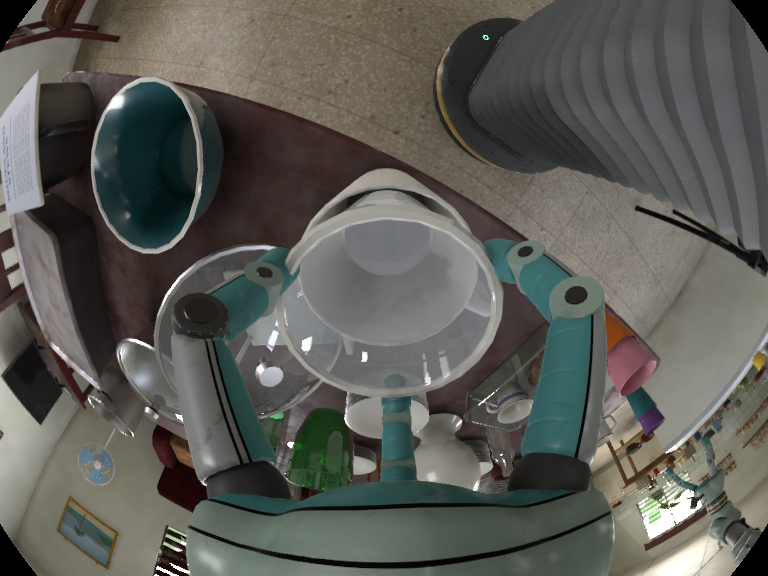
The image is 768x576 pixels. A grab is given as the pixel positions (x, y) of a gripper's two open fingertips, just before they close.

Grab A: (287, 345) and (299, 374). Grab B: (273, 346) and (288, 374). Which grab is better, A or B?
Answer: B

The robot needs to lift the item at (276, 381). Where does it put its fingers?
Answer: [[254, 352], [295, 370]]

